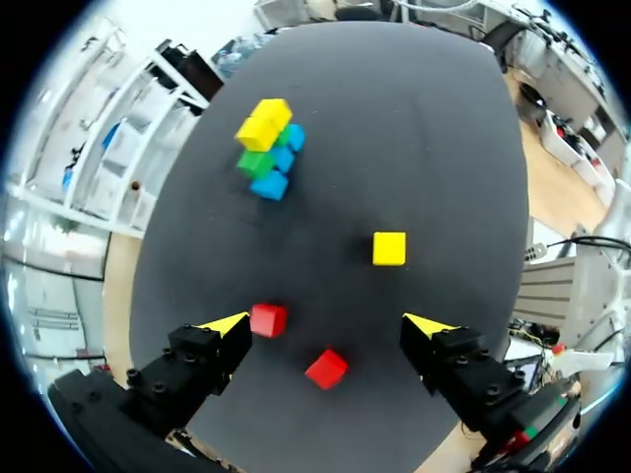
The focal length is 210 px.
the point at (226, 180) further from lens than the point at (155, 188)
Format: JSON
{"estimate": false}

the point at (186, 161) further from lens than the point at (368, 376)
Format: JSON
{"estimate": true}

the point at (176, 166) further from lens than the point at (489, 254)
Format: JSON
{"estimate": true}

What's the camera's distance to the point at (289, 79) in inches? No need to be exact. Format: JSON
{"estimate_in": 13}

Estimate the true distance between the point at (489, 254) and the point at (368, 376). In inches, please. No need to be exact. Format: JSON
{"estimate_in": 8}

